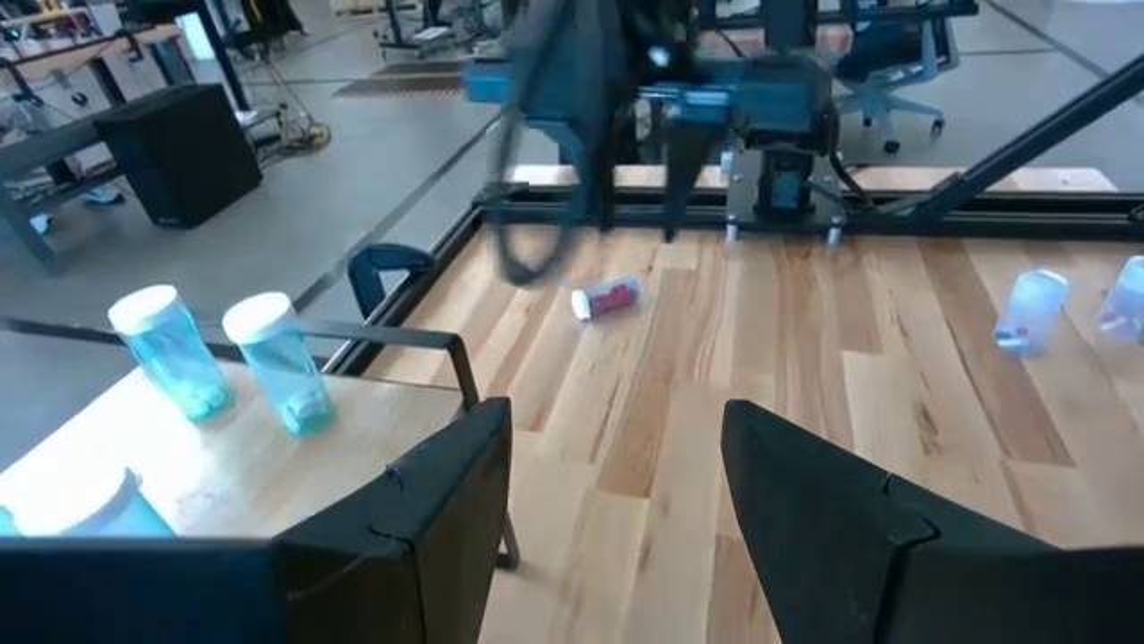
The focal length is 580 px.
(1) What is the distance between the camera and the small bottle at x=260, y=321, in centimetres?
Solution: 23.2 centimetres
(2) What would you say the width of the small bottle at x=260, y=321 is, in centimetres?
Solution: 2.3 centimetres
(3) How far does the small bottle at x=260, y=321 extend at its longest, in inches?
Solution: 2.6 inches
